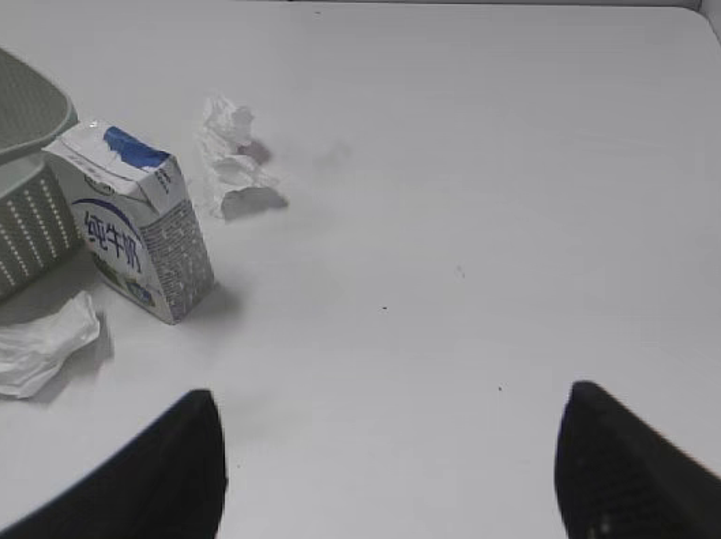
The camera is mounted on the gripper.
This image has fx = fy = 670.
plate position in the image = Plate not visible
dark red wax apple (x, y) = Dark red wax apple not visible
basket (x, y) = (x=6, y=204)
